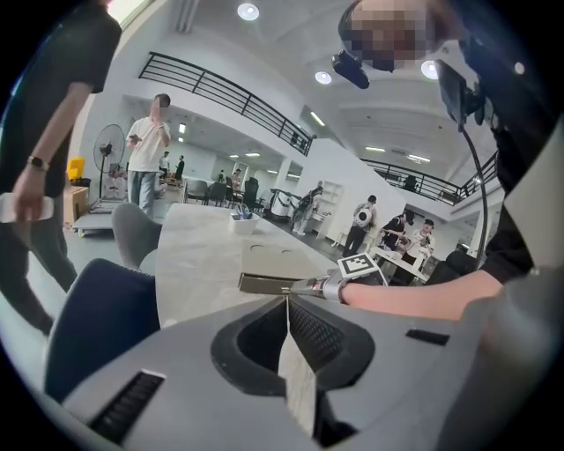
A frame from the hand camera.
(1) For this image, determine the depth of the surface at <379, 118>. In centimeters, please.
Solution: 431.3 centimeters
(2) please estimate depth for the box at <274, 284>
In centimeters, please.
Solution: 31.8 centimeters
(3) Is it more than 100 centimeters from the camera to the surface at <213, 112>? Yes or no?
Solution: Yes
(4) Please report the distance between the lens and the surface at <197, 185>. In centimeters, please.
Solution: 250.4 centimeters
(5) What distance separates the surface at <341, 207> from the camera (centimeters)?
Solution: 406.2 centimeters
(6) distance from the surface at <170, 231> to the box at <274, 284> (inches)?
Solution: 17.2 inches
